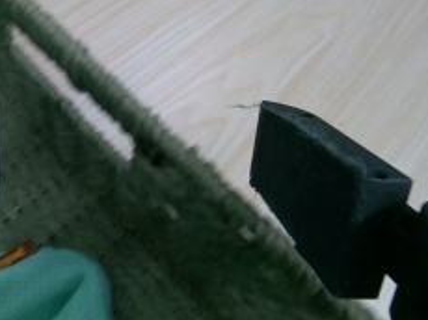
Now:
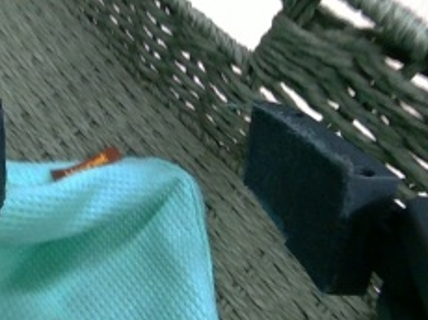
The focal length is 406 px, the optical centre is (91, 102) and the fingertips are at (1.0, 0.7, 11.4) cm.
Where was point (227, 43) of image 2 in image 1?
[111, 156]
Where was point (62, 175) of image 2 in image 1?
out of view
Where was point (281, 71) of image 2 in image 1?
[149, 189]
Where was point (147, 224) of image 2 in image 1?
[58, 315]
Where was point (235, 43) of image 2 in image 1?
[117, 156]
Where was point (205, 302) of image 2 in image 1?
out of view
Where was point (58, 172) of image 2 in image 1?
out of view
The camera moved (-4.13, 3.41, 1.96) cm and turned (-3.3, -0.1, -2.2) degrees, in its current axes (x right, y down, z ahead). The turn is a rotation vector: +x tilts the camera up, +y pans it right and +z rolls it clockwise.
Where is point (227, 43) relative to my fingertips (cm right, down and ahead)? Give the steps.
In image 1: (111, 156)
Lens distortion: small
With the camera's turn undone = (111, 156) rotated by (3.3, 0.1, 2.2) degrees = (110, 133)
Disparity in x = 110 − 227 = -117 px
Pixels from centre = 110 − 91 = 19 px
Depth = (focal length × move right − pixels from centre × move ahead) / disparity = (406 × (-4.13) − 19 × 1.96) / (-117) = (-1676.78 − 37.24) / (-117) = -1714.02 / (-117) = 14.6 cm
Right of the camera = (x − centre x) × depth / focal length = (227 − 91) × 14.6 / 406 = 4.9 cm
Down from the camera = (y − centre y) × depth / focal length = (43 − 102) × 14.6 / 406 = -2.1 cm
Offset = (right, down, depth) − fingertips = (4.9, -2.1, 14.6) − (1.0, 0.7, 11.4) = (3.9, -2.8, 3.2) cm
Between the fingers? no
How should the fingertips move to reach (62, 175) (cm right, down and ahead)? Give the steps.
In image 1: out of view, so can't triangulate
Depth by eye ≈ 17.1 cm
Right of the camera = (x − centre x) × depth / focal length = (62 − 91) × 17.1 / 406 = -1.2 cm
Down from the camera = (y − centre y) × depth / focal length = (175 − 102) × 17.1 / 406 = 3.1 cm
Offset = (right, down, depth) − fingertips = (-1.2, 3.1, 17.1) − (1.0, 0.7, 11.4) = (-2.2, 2.4, 5.7) cm
Between the fingers? no
